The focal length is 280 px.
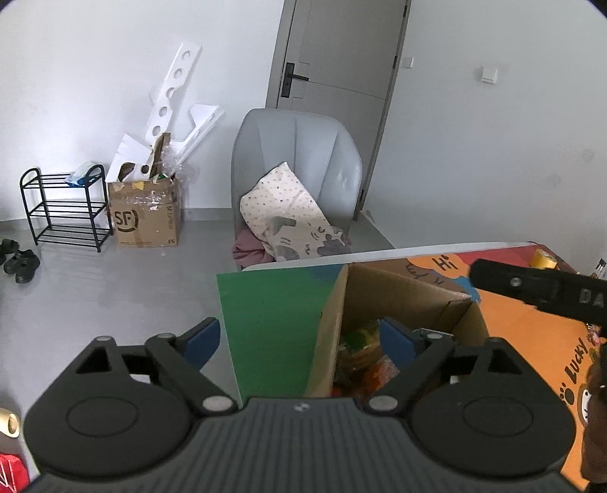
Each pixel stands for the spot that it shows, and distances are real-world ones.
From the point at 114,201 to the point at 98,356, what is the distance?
1.577 metres

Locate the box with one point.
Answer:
(330, 322)

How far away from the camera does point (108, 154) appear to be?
4.538 ft

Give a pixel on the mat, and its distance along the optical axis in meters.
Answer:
(531, 341), 0.359 meters

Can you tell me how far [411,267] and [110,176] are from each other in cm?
148.1

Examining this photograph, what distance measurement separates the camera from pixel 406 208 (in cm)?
173.5

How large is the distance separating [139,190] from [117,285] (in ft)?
1.697

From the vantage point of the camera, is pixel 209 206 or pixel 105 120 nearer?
pixel 105 120

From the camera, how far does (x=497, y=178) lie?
3.508 ft

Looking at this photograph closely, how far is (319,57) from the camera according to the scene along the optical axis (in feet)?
4.822

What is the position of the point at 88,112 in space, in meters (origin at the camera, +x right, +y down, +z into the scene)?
(-1.278, -0.857, 1.175)

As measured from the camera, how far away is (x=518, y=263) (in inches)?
23.86

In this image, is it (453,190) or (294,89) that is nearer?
(453,190)

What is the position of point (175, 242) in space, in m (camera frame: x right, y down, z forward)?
(-0.748, -0.074, 1.576)

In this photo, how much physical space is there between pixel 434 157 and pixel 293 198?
1025 mm

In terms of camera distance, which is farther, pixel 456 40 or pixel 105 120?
pixel 105 120

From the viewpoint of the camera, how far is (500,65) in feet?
2.908

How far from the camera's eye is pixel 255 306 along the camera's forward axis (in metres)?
0.348

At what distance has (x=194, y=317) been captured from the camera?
1222mm
